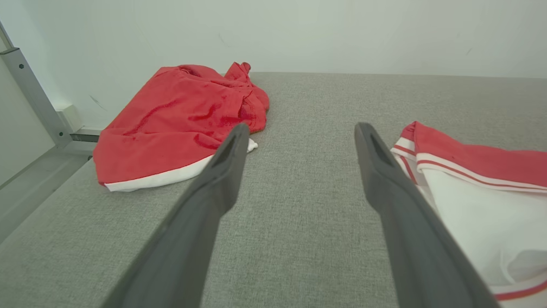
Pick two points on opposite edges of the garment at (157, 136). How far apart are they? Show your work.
True span ≈ 24.6 cm
Endpoints: (98, 178), (249, 72)
Span in pixels = √((249 − 98)² + (178 − 72)²) = 184 px
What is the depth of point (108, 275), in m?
0.194
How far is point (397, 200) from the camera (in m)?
0.078
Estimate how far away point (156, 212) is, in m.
0.235
